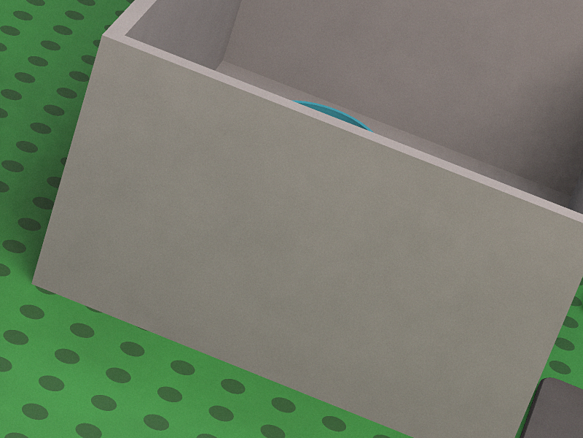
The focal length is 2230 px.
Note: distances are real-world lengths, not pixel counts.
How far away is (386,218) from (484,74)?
394 mm

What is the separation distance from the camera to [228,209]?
1.281 m

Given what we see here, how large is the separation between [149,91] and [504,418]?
27.9 centimetres

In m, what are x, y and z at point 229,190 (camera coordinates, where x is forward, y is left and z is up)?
(1.276, 0.036, 0.016)

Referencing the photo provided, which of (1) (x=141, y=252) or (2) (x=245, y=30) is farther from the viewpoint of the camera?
(2) (x=245, y=30)

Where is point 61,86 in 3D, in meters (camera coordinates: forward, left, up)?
(1.567, 0.162, 0.093)

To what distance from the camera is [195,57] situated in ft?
5.063

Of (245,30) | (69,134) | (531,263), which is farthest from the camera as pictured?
(245,30)

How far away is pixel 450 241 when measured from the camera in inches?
49.43

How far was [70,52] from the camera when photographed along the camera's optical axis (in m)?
1.618

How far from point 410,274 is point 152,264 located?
15.4cm

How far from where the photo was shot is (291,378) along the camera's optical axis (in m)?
1.318

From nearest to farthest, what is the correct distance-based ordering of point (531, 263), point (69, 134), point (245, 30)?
point (531, 263) < point (69, 134) < point (245, 30)

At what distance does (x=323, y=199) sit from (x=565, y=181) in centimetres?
42.7

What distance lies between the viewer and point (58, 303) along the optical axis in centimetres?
132.5

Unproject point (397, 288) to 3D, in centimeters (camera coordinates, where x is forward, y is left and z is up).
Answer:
(127.6, -6.1, -4.0)

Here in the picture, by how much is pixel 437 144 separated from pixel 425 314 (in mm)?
398

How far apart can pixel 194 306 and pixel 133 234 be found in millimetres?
56

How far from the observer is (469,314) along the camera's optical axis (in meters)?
1.272

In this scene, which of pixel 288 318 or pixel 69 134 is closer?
pixel 288 318

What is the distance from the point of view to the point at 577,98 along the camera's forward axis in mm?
1619

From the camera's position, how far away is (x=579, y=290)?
5.037 feet
